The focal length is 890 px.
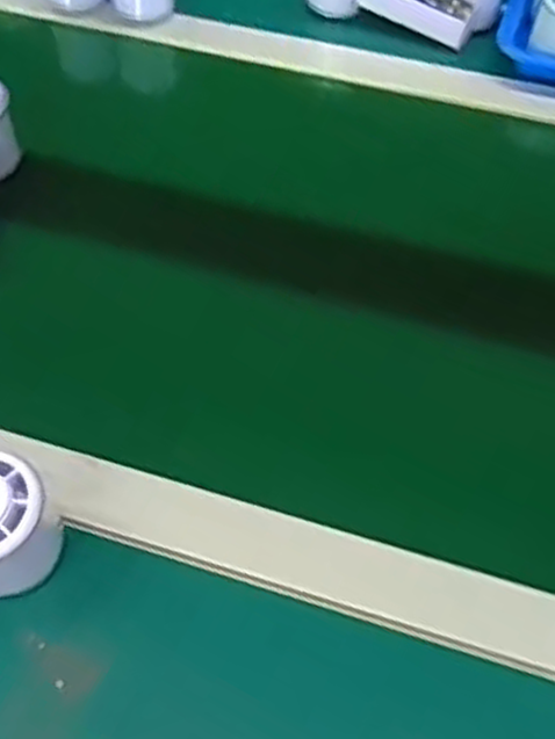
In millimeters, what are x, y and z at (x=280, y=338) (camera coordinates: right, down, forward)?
(3, -35, 985)

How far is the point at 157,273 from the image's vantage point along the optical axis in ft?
3.103

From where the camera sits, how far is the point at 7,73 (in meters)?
0.860

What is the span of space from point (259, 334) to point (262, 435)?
0.386 feet

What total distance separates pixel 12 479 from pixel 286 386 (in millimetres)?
597

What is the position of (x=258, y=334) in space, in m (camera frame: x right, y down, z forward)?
(-0.021, -0.038, 0.980)

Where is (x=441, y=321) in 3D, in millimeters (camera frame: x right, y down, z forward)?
(182, -53, 988)

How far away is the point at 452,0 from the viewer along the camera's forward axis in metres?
0.749

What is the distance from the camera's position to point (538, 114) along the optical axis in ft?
2.426

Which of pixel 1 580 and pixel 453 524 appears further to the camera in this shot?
pixel 453 524

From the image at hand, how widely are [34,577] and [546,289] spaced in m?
0.674

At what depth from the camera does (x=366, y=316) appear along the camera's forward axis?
0.980 metres

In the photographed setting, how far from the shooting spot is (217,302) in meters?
0.955

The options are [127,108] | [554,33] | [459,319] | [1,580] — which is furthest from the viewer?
[459,319]

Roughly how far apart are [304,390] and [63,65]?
0.420 meters

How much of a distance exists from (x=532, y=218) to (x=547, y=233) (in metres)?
0.023

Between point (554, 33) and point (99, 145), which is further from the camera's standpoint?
point (99, 145)

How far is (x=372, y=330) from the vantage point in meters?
0.982

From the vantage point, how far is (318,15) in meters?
0.801

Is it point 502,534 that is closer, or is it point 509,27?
point 509,27

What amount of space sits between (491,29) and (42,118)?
1.470ft

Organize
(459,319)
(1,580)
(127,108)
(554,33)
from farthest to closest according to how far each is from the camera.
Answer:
(459,319)
(127,108)
(554,33)
(1,580)

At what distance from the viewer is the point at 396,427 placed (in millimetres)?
985
